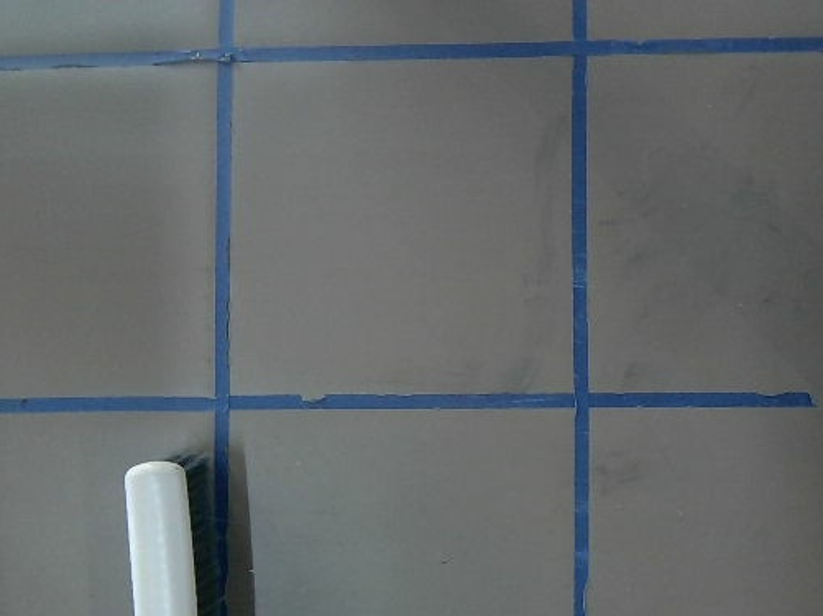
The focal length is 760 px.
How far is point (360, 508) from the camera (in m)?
0.513
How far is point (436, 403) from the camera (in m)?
0.512
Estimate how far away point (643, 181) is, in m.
0.509
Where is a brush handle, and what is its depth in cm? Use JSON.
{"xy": [158, 500], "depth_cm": 46.1}
